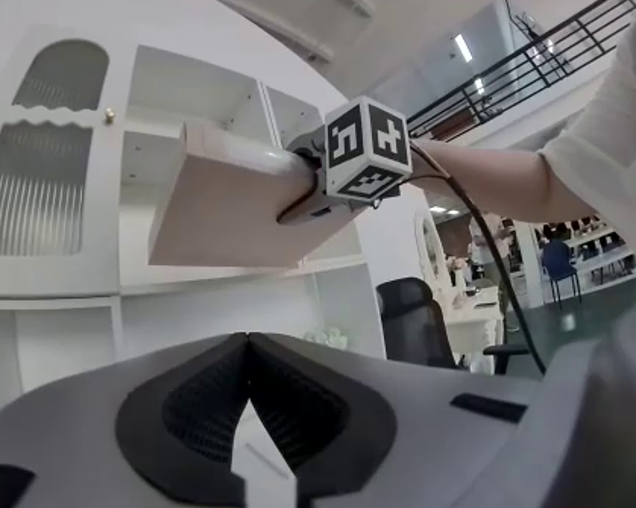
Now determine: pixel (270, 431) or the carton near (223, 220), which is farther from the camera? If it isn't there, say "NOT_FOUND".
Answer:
The carton near (223, 220)
